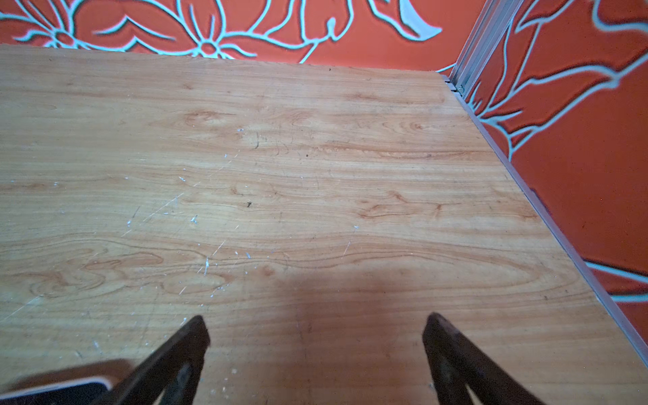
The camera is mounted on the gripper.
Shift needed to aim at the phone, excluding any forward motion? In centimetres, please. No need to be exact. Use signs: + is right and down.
(-13, 6)
